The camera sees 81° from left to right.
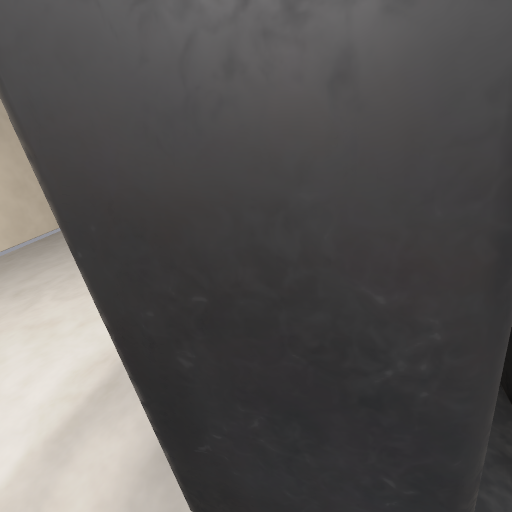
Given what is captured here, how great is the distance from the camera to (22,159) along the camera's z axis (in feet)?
17.530

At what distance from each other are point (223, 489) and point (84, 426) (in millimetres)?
1302

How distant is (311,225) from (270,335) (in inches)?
4.93

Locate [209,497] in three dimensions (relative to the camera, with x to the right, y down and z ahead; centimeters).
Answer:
(-7.6, 39.3, 48.3)

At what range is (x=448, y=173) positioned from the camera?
7.79 inches

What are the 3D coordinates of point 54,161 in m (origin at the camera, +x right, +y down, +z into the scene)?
(-0.190, -0.089, 0.280)

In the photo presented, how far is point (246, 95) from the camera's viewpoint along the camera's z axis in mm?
211

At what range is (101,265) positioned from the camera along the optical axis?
32.2 cm

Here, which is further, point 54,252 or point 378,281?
point 54,252

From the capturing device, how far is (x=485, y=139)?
0.606ft

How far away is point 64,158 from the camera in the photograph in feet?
0.904

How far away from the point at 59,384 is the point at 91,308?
0.891 metres

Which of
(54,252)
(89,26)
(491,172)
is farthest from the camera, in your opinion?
(54,252)

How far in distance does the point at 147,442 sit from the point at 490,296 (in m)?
1.454

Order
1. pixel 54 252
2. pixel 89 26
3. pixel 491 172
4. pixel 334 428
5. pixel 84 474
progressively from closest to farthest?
1. pixel 491 172
2. pixel 89 26
3. pixel 334 428
4. pixel 84 474
5. pixel 54 252

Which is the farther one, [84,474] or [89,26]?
[84,474]

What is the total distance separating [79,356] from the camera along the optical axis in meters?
1.925

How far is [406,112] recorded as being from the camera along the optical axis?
0.190 metres

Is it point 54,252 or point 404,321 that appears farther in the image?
point 54,252

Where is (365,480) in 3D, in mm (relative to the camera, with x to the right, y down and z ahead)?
(132, 271, 358)

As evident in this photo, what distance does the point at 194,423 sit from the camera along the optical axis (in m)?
0.404

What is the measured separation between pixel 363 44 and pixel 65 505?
1.598 metres
